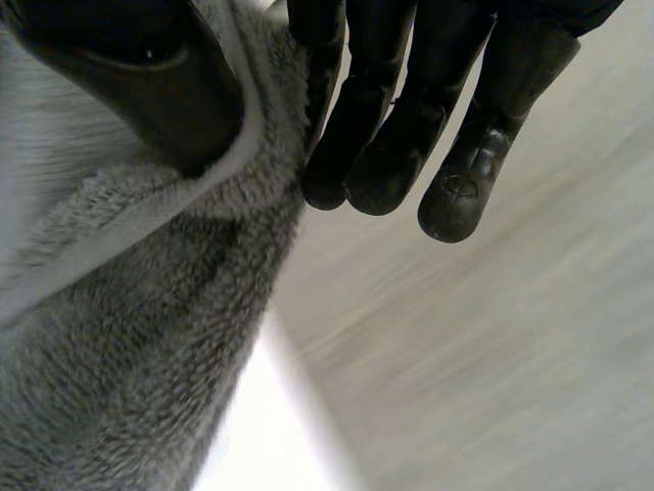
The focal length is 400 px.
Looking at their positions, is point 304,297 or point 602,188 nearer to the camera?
point 602,188

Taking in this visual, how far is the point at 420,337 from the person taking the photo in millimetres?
538

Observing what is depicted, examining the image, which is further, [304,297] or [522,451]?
[304,297]

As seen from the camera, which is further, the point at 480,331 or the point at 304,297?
the point at 304,297

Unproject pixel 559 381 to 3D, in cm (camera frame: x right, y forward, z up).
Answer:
(27.4, 46.2, -16.1)

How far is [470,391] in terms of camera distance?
499mm

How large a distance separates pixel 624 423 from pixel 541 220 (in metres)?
0.241

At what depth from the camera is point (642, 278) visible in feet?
1.477

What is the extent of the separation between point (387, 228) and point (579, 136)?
27.1 centimetres

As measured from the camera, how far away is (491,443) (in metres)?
0.478

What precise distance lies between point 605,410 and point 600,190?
254 millimetres

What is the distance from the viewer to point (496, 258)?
0.518 meters

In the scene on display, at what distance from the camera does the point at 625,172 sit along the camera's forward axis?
0.478 m

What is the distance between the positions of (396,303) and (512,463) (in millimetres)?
231

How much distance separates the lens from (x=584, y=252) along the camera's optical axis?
479mm

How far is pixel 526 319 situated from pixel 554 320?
0.030m

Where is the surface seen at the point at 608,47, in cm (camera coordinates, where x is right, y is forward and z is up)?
(36.7, 51.3, 25.0)

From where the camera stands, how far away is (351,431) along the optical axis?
0.550 metres

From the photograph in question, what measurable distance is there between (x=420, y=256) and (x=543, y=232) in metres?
0.155

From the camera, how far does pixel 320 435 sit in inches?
22.21

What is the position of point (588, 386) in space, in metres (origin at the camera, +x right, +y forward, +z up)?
(0.299, 0.450, -0.163)
